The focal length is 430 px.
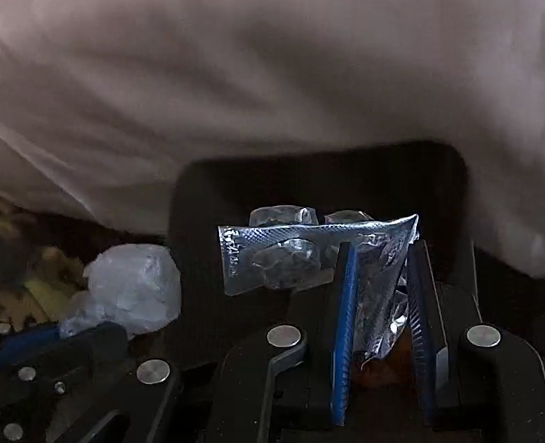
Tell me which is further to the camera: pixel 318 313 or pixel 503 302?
pixel 503 302

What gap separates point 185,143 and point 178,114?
0.129 feet

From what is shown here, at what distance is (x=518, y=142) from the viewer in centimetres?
15.2

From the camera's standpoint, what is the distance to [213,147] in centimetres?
25.2

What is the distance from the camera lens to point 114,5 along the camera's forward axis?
0.453 ft

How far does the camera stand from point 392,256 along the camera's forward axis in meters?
0.12

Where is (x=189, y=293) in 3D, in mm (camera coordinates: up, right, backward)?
(-46, -53, -264)

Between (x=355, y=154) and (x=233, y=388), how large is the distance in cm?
18.9

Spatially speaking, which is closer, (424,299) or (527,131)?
(424,299)

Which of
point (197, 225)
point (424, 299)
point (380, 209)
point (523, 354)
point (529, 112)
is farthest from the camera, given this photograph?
point (197, 225)

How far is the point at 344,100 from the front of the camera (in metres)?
0.17

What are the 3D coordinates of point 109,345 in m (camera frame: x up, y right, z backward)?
(-0.051, -0.068, -0.158)

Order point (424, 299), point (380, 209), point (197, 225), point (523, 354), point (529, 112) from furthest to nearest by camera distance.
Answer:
point (197, 225), point (380, 209), point (529, 112), point (424, 299), point (523, 354)

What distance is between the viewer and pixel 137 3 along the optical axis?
0.13 metres

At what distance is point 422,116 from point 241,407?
0.14m

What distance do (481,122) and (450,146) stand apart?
0.07m

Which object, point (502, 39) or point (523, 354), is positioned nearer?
point (523, 354)

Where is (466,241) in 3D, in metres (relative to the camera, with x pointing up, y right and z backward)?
(-0.013, 0.103, -0.210)

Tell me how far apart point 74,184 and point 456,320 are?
1.106ft

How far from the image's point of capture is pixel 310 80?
0.16 metres

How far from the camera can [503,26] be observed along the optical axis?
0.341ft

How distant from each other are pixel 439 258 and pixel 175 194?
0.572 ft

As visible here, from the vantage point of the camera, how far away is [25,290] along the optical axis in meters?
0.39
